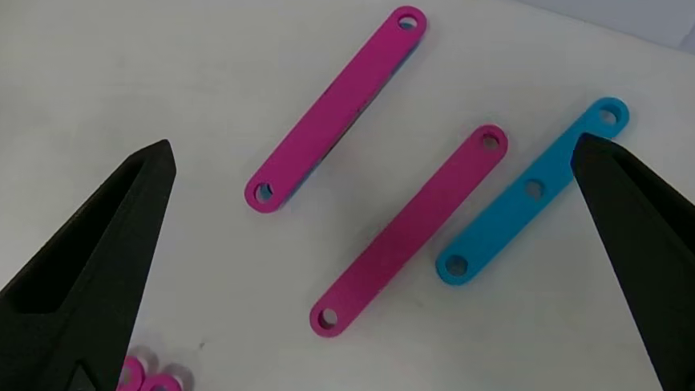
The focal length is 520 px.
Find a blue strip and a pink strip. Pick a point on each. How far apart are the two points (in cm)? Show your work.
Blue strip: at (538, 186), depth ≈ 24.3 cm
Pink strip: at (363, 280), depth ≈ 23.7 cm
Gap in the image plane ≈ 9.2 cm
Depth gap = 24.3 - 23.7 = 0.6 cm
Straight-line distance = sqrt(gap in the image plane^2 + depth gap^2) = sqrt(9.2^2 + 0.6^2) = 9.2 cm
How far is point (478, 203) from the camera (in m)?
0.247
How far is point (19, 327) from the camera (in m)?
0.076
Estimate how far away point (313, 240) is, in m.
0.254
